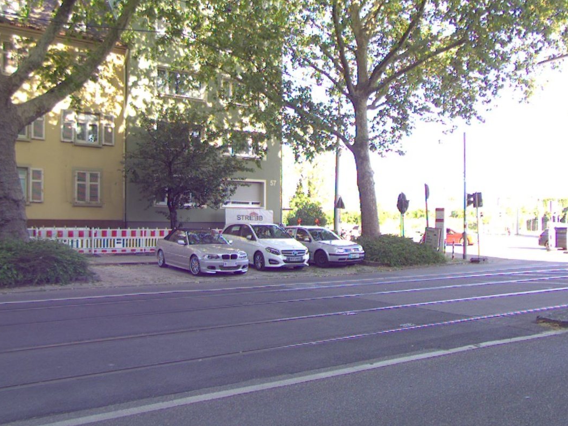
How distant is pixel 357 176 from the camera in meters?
22.9

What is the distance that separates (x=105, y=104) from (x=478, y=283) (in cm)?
2128

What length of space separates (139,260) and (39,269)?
6.04 metres

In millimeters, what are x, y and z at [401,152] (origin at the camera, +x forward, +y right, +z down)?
(26338, 5739, -2849)

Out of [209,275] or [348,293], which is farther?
[209,275]

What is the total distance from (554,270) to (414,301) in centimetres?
886

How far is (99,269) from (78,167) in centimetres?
1227

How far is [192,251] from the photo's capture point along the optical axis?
15989mm

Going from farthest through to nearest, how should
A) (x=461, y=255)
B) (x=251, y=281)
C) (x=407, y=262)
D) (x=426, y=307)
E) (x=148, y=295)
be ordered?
(x=461, y=255)
(x=407, y=262)
(x=251, y=281)
(x=148, y=295)
(x=426, y=307)

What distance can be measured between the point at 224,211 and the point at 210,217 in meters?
1.10

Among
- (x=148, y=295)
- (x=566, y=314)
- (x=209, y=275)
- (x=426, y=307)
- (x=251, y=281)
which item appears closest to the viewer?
(x=566, y=314)

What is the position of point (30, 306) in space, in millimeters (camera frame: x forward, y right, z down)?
(8285, -4066, 1442)

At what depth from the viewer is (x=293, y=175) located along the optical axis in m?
68.0

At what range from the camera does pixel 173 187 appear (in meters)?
24.5

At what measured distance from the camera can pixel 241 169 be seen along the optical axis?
1235 inches

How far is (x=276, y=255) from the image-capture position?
685 inches

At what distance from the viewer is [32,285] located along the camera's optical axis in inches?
481

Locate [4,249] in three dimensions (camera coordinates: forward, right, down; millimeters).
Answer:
(12862, -6986, 881)

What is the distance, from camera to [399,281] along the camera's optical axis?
42.2 ft

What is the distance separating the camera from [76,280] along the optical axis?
13109 mm

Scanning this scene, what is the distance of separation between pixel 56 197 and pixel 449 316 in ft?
73.7

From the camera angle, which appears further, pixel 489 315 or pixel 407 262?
pixel 407 262

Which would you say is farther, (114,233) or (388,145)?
(388,145)
